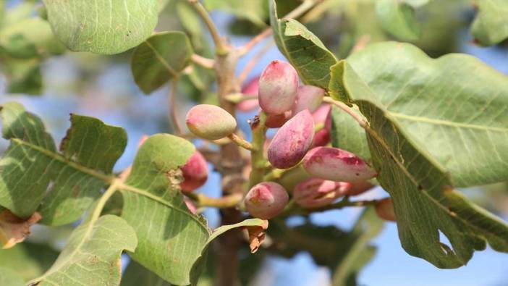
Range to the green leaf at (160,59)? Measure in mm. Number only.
365

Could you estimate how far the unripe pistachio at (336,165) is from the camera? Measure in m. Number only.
0.312

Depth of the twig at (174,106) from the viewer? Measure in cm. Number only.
39.4

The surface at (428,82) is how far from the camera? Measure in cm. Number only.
32.9

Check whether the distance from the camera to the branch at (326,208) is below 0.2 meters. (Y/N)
N

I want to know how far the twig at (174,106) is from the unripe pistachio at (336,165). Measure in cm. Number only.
9.9

